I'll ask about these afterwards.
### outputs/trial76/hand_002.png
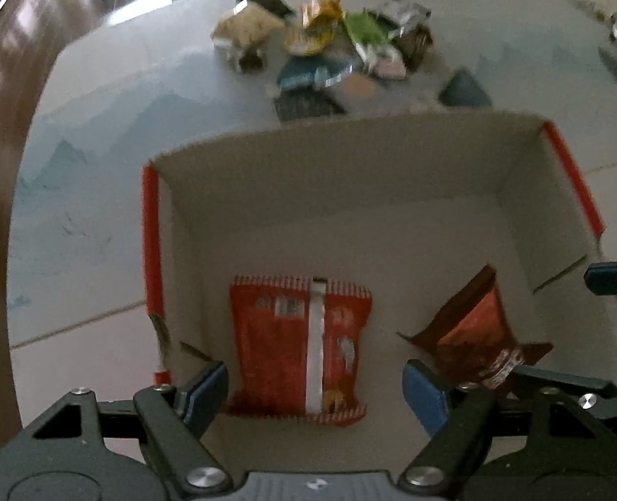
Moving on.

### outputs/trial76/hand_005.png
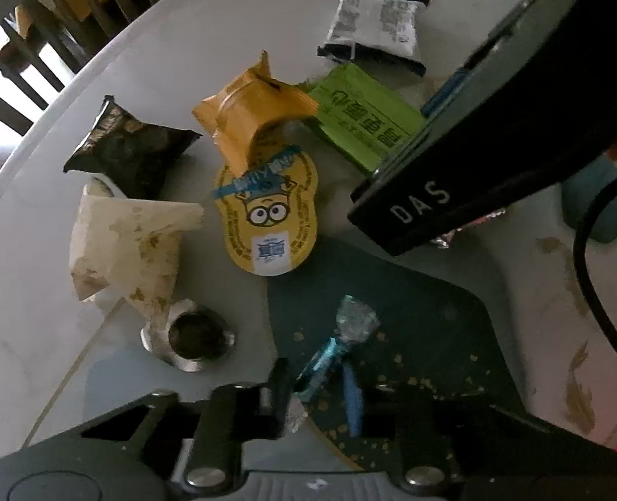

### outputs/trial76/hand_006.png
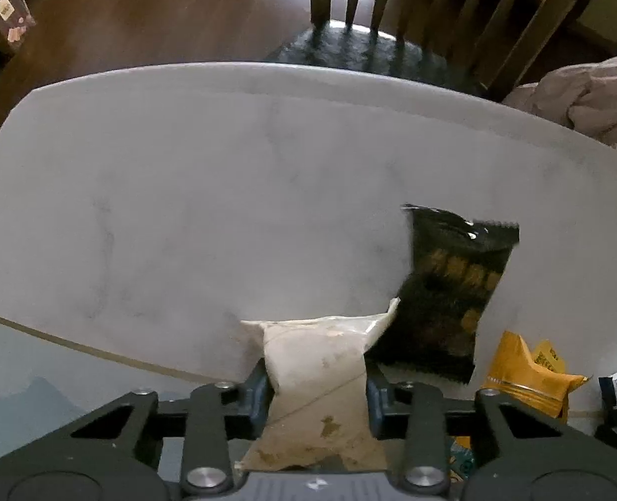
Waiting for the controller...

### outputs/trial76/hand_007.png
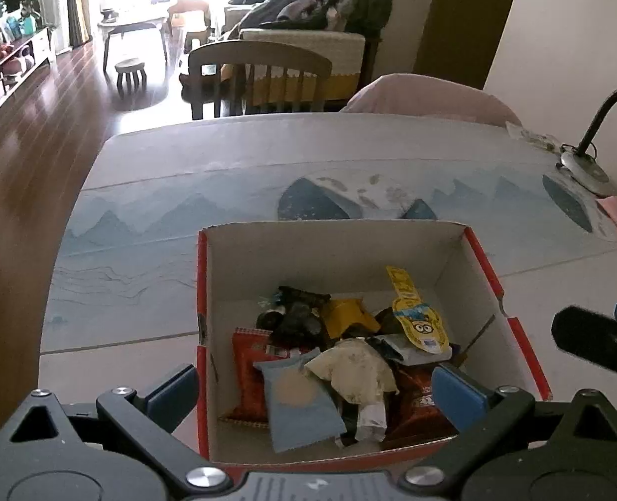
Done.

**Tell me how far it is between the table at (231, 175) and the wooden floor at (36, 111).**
296.6 cm

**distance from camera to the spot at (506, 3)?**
190.4 cm

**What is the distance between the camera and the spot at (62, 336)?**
35.1 cm

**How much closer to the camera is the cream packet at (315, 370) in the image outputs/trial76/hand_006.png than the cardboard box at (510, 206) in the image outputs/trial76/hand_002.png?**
18.1 cm

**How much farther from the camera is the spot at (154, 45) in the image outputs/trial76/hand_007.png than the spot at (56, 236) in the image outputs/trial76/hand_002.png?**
270.6 cm

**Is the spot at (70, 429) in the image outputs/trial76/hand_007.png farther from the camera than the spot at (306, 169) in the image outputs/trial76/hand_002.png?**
No

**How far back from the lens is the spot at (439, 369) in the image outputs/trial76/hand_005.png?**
16.8 cm

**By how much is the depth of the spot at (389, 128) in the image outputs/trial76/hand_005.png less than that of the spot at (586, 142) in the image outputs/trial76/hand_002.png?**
18.4 cm

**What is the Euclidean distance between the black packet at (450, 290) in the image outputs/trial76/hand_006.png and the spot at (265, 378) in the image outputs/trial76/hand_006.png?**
8.3 cm

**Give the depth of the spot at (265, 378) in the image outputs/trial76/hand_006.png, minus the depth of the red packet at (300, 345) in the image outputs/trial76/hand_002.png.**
-11.2 cm

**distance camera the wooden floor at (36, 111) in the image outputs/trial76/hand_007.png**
233.4 cm

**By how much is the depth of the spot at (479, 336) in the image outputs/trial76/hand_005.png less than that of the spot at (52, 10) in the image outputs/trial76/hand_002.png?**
179.5 cm

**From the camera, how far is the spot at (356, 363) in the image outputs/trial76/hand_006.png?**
12.0 cm

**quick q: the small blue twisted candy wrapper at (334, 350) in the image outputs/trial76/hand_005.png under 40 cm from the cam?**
Yes

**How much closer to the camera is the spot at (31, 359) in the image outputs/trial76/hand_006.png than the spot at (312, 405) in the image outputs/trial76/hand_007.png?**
12.5 cm

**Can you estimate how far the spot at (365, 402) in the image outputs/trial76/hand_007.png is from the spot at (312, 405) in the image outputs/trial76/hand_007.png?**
4.6 cm

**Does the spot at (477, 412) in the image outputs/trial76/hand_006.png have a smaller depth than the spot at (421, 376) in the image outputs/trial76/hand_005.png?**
Yes

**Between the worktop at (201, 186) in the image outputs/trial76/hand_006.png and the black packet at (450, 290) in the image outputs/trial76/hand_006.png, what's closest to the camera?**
The black packet

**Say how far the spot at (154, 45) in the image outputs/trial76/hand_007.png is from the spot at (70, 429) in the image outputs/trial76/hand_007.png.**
387.3 cm

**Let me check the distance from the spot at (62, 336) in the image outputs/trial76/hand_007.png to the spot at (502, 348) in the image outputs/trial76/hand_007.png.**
47.0 cm

